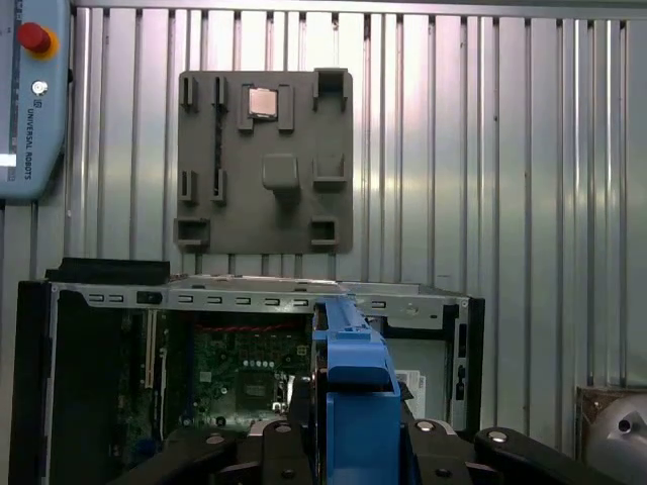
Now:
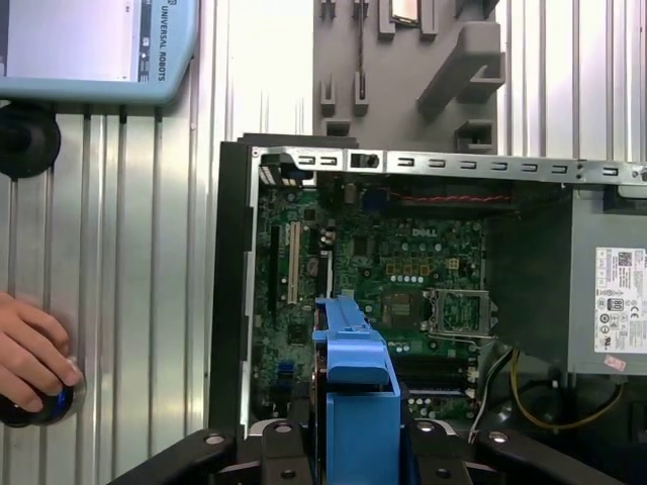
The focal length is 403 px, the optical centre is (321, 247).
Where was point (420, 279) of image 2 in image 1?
[271, 364]
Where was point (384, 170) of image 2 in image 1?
[166, 306]
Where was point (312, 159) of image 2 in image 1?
[101, 296]
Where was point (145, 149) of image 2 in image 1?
[20, 238]
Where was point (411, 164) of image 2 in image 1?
[191, 301]
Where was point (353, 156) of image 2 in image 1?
[138, 293]
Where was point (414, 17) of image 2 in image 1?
[273, 112]
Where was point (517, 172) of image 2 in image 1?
[289, 306]
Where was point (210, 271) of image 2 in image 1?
hidden
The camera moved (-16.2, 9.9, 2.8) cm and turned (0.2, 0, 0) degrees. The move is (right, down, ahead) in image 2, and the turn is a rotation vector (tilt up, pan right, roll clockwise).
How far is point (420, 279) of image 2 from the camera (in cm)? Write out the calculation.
In image 1: (271, 364)
Lens distortion: small
With the camera's turn undone = (271, 364) rotated by (-0.2, 0, 0) degrees = (271, 366)
Parallax in x = 271 - 420 = -149 px
Pixels from centre = 271 - 321 = -50 px
Depth = (focal length * move right - pixels from centre * move ahead) / parallax = (403 * (-16.2) - (-50) * 2.8) / (-149) = (-6528.6 - (-140)) / (-149) = -6388.6 / (-149) = 42.9 cm
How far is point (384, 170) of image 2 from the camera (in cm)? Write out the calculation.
In image 1: (166, 306)
Lens distortion: small
With the camera's turn undone = (166, 306) rotated by (-0.2, 0, 0) degrees = (166, 307)
Parallax in x = 166 - 384 = -218 px
Pixels from centre = 166 - 321 = -155 px
Depth = (focal length * move right - pixels from centre * move ahead) / parallax = (403 * (-16.2) - (-155) * 2.8) / (-218) = (-6528.6 - (-434)) / (-218) = -6094.6 / (-218) = 28.0 cm
